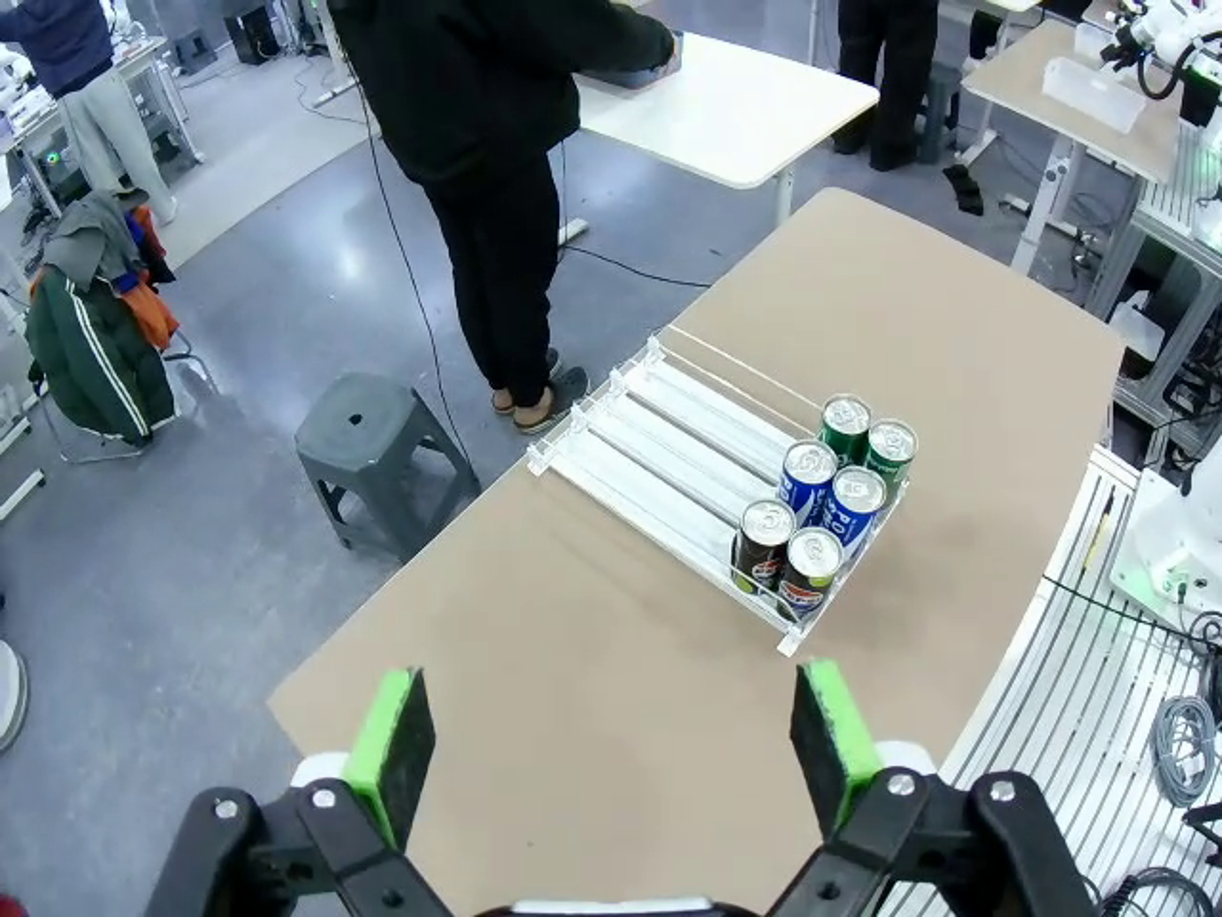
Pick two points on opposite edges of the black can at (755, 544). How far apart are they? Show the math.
True span ~ 4.6 cm
Edge pixels: (736, 537), (783, 554)
Span in the image = sqrt((783 - 736)**2 + (554 - 537)**2) = 50 px
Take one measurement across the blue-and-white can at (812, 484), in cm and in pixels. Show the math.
True span ~ 4.8 cm
Edge pixels: (782, 477), (830, 489)
Span in the image = sqrt((830 - 782)**2 + (489 - 477)**2) = 49 px
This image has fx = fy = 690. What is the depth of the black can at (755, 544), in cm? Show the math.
Distance from the camera = focal length * true span / span in the image = 690 * 4.6 / 50 = 63.5 cm
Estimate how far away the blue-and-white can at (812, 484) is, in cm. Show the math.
Distance from the camera = focal length * true span / span in the image = 690 * 4.8 / 49 = 67.6 cm
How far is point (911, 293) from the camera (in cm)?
95.3
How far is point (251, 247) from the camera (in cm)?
267.3
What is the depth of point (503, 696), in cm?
66.9
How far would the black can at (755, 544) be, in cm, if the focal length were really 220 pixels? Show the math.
Distance from the camera = focal length * true span / span in the image = 220 * 4.6 / 50 = 20.2 cm
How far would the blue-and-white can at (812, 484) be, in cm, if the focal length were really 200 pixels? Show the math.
Distance from the camera = focal length * true span / span in the image = 200 * 4.8 / 49 = 19.6 cm
